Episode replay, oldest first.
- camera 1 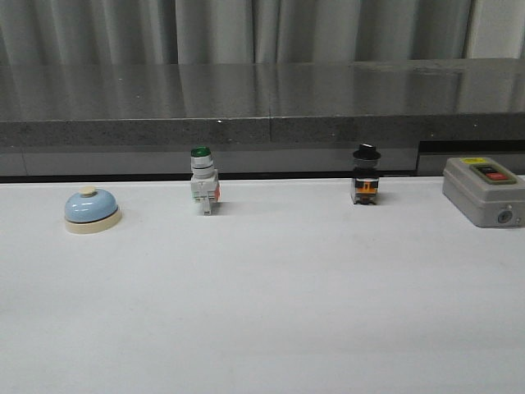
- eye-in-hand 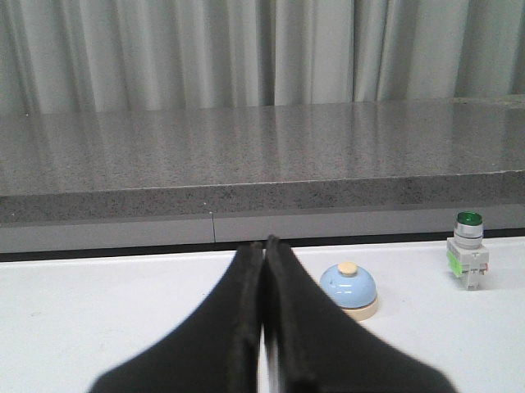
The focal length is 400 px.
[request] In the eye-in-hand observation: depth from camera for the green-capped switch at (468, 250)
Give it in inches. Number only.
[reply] 17.0
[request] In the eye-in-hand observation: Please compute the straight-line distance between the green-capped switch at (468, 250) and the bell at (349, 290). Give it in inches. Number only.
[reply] 5.5
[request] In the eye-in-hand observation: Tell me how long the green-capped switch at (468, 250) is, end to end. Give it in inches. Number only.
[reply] 3.4
